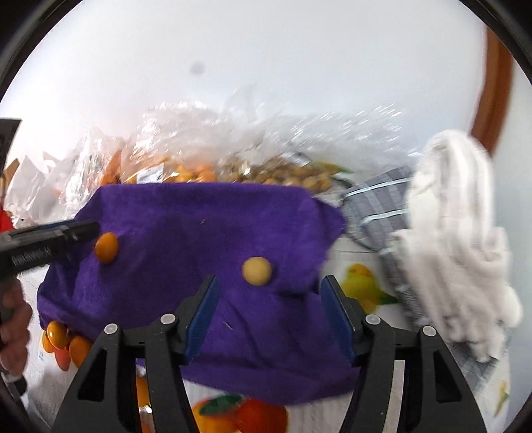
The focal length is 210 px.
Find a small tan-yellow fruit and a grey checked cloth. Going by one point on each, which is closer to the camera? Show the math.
Small tan-yellow fruit: pixel (256, 272), depth ~ 18.0 cm
Grey checked cloth: pixel (375, 207), depth ~ 22.3 cm
Compare the depths: 18.0 < 22.3
Closer to the camera: small tan-yellow fruit
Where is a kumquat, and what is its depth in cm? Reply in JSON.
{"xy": [106, 247], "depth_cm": 18.4}
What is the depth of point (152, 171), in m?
0.275
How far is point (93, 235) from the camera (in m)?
0.141
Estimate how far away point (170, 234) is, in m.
0.229
